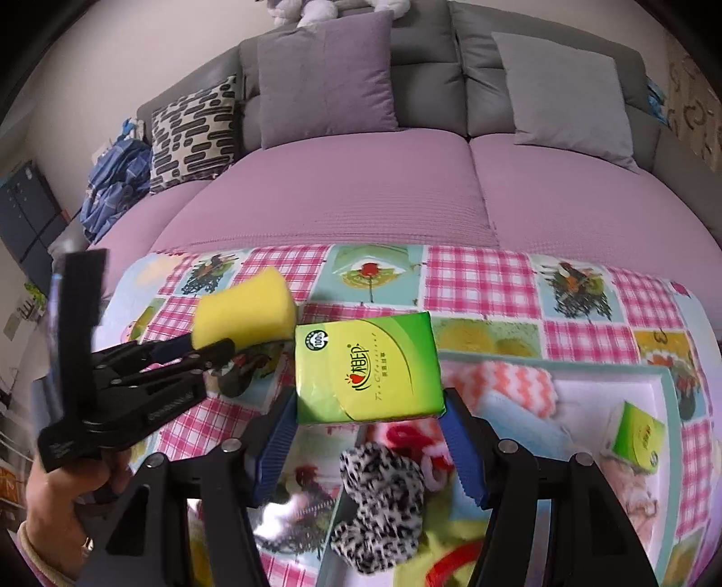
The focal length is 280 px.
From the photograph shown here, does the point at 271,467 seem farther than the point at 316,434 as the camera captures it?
No

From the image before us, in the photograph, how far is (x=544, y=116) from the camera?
442mm

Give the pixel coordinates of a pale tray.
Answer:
(667, 375)

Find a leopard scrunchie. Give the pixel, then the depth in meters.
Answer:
(384, 492), 0.138 meters

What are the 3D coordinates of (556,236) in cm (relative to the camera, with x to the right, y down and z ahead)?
(27.8, -11.9, 32.4)

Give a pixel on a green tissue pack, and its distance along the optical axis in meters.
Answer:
[365,368], 0.115 meters

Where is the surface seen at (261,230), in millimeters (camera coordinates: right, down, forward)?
(-177, -148, 430)

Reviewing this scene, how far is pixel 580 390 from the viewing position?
0.604ft

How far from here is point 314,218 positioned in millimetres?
419

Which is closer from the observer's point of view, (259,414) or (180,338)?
(180,338)

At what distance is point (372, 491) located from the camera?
140 mm

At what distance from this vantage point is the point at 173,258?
0.425m

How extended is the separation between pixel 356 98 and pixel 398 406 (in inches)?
28.76

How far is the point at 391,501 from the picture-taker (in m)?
0.134

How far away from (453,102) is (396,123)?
8.05 inches

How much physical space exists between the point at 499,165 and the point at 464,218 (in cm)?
26.0

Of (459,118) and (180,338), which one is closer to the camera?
(180,338)

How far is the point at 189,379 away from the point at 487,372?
200 mm

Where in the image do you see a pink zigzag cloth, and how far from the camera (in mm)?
(510, 384), 176 mm

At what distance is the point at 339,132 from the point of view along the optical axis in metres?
0.626

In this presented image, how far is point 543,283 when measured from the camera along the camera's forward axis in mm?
258
